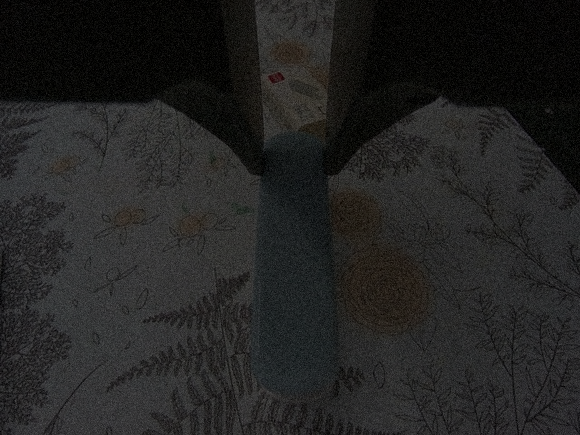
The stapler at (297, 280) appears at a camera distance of five inches.
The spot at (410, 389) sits five inches from the camera.
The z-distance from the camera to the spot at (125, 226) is seven inches.
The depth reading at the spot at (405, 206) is seven inches.
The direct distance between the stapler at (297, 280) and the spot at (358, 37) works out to three inches.
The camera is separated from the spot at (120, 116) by nine inches.
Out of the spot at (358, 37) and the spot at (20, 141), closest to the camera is the spot at (358, 37).
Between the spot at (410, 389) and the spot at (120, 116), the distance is nine inches.
